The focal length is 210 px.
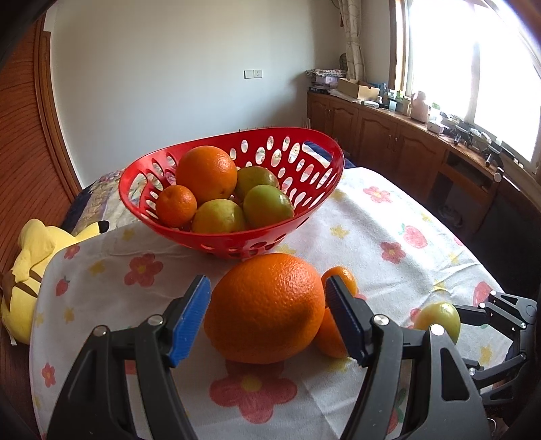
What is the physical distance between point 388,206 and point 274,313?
281mm

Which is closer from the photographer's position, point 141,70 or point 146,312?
point 146,312

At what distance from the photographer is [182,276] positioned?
21.0 cm

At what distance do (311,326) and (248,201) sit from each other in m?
0.133

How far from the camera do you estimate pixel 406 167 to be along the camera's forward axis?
1114 millimetres

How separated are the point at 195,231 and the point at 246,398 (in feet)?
0.538

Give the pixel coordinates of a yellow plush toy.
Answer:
(30, 271)

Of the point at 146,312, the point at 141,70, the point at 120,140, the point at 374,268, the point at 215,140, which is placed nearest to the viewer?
the point at 146,312

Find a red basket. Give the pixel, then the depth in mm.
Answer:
(304,217), 153 mm

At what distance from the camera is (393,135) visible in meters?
1.115

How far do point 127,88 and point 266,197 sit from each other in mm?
1915

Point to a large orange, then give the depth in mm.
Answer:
(267, 308), 110 mm

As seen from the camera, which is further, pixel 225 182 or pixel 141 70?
pixel 141 70

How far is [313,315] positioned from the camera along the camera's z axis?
4.70 inches

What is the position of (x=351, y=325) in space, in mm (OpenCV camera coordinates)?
(34, 42, 74)

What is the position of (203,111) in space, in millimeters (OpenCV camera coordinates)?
(-595, -1025, 1628)

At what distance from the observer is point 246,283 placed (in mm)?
119

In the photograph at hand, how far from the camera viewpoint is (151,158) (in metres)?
0.232

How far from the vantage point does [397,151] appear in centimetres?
113.6

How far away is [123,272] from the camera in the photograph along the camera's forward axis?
0.208 meters
